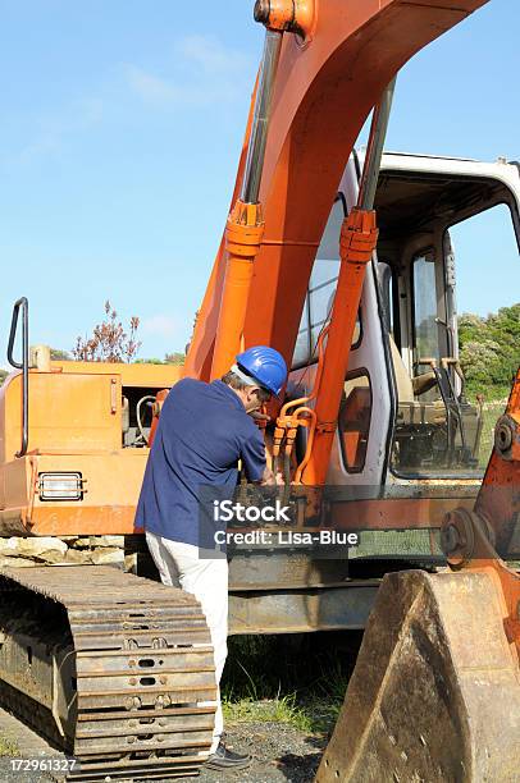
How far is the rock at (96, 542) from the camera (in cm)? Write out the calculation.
Opposite edges: (74, 541), (124, 543)
True span ≈ 25.3 cm
Span in the image = √((124 - 74)² + (543 - 541)²) = 50 px
Focal length ≈ 1160 px
Depth = focal length × true span / span in the image = 1160 × 25.3 / 50 = 587.0 cm
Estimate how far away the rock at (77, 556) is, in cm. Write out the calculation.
Opposite edges: (63, 560), (91, 560)
True span ≈ 14.1 cm
Span in the image = 91 - 63 = 28 px
Depth = focal length × true span / span in the image = 1160 × 14.1 / 28 = 584.1 cm
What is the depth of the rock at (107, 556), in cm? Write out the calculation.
Opposite edges: (91, 555), (124, 558)
True span ≈ 17.0 cm
Span in the image = √((124 - 91)² + (558 - 555)²) = 33 px
Depth = focal length × true span / span in the image = 1160 × 17.0 / 33 = 597.6 cm
